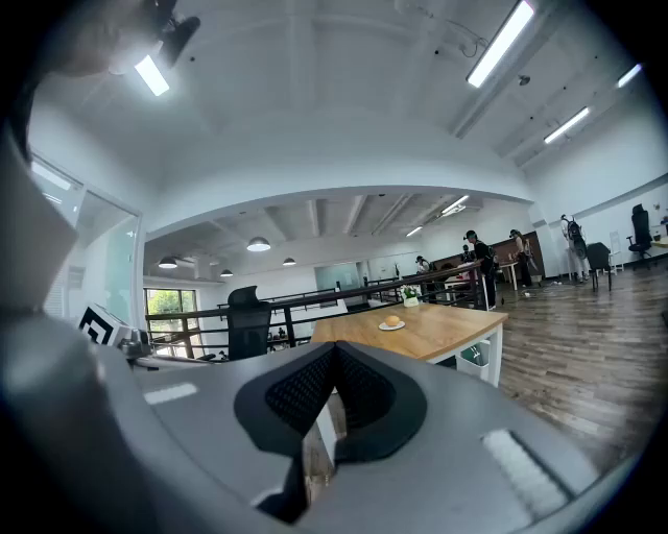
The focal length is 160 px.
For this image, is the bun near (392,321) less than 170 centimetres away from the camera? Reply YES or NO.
YES
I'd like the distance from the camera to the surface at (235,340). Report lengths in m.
approximately 1.13 metres
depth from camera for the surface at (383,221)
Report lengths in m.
approximately 6.02 metres
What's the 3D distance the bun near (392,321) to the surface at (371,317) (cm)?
approximately 36 centimetres
